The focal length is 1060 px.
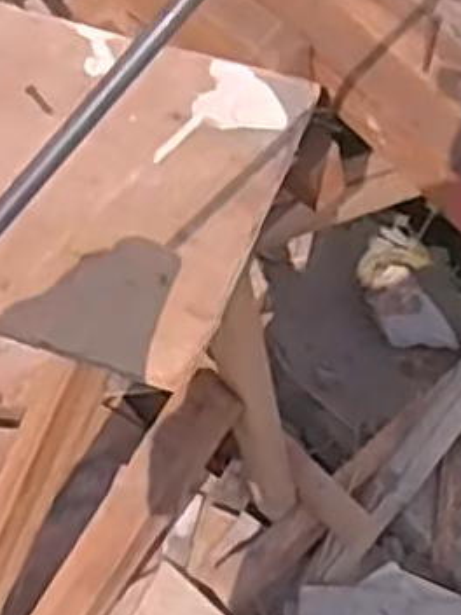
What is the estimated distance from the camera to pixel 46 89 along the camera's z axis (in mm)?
630

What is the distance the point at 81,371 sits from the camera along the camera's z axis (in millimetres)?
1012

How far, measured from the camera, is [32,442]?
3.429 feet

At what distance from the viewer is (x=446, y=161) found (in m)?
0.595

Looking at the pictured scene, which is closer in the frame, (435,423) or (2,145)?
(2,145)

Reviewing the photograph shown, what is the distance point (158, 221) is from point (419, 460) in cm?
92.3

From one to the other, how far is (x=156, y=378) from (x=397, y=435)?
952mm

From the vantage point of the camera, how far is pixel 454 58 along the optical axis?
0.606 meters

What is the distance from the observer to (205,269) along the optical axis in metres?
0.558

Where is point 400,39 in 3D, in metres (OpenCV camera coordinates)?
(0.100, -0.157, 0.614)

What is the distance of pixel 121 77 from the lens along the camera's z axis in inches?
11.49

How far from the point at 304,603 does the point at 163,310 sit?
0.983 m

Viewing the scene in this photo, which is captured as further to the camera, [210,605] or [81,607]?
[210,605]

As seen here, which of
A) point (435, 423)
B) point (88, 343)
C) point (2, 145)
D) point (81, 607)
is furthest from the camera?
point (435, 423)

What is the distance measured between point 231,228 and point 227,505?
96.2cm

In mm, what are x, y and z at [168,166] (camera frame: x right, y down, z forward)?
(-34, -79, 594)

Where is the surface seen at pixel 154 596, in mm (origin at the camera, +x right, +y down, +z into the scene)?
(-100, 382, 1429)

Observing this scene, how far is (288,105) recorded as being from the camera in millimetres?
601

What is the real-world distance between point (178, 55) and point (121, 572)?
0.775m

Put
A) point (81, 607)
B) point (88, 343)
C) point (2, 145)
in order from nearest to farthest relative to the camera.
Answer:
point (88, 343) < point (2, 145) < point (81, 607)

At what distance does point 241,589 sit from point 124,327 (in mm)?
963

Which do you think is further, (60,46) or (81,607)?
(81,607)

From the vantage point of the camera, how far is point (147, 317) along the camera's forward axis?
1.795ft
